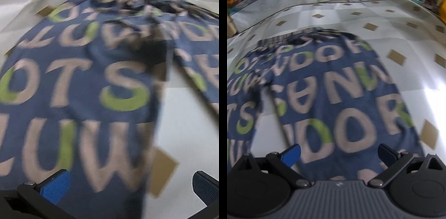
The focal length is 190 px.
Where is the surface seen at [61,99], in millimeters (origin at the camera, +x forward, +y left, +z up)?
(211, 55, 11)

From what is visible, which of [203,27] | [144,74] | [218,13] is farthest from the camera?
[218,13]

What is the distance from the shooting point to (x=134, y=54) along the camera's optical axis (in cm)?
24.4

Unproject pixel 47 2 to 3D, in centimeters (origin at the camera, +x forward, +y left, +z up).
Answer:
(41.3, 16.6, 27.9)

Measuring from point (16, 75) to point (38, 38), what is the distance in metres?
0.079

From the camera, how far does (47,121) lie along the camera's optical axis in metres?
0.197

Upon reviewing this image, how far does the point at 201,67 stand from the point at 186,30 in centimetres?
8.6

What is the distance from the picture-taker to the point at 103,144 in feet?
0.603

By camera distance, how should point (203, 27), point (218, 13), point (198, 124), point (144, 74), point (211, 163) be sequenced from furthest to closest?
point (218, 13)
point (203, 27)
point (144, 74)
point (198, 124)
point (211, 163)

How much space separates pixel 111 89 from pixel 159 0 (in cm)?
29.4

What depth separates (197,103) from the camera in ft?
0.690

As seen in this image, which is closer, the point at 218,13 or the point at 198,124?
the point at 198,124

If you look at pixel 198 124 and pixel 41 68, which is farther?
pixel 41 68

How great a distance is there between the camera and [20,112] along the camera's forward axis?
20.3cm

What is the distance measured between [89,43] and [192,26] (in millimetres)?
186

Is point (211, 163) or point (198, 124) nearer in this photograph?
point (211, 163)

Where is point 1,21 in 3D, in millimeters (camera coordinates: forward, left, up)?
(378, 275, 225)

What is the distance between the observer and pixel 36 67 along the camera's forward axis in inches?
9.36

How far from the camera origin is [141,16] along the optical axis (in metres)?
0.301

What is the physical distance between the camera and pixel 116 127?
193 millimetres

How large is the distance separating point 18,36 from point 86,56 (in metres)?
0.154

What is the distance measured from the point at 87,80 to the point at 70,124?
0.060 metres

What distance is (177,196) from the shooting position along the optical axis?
15.7 centimetres
